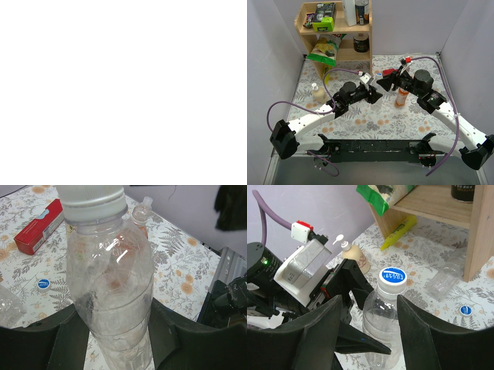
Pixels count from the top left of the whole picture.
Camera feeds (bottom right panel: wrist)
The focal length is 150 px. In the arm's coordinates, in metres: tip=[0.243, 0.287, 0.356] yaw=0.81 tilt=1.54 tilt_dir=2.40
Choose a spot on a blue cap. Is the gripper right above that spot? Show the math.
Blue cap: at (393, 278)
Spot straight below the gripper: (381, 312)
Gap right in the image ≈ 0.025 m
Gap up in the image ≈ 0.020 m
Image right, in the arm's axes = (cos(yaw), sin(yaw)) = (cos(0.81), sin(0.81)) = (0.689, 0.724)
Image up, in the arm's axes = (-sin(yaw), cos(yaw)) = (-0.724, 0.689)
Move = gap right * image right + gap up * image up = 0.025 * (0.689, 0.724) + 0.020 * (-0.724, 0.689) = (0.003, 0.032) m
Goal = tip + move = (0.243, 0.287) + (0.003, 0.032) = (0.246, 0.319) m
Length of the move = sqrt(0.003^2 + 0.032^2) = 0.032 m
Lined up (within 0.02 m)? 0.032 >= 0.02, so no
